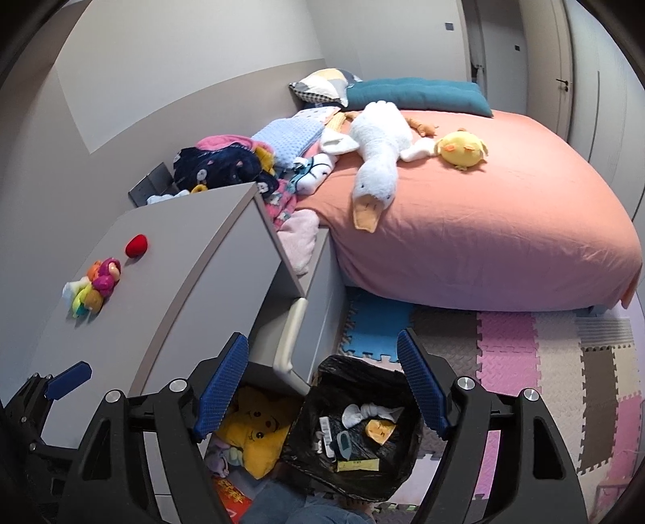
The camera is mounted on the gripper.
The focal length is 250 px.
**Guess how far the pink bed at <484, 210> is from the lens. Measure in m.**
About 0.635 m

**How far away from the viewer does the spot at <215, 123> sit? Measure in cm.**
About 83.2 cm

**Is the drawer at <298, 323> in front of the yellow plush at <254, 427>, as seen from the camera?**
Yes

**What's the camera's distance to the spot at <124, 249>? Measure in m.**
About 0.368 m

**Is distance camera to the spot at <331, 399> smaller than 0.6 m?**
No

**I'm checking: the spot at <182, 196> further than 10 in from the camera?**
Yes

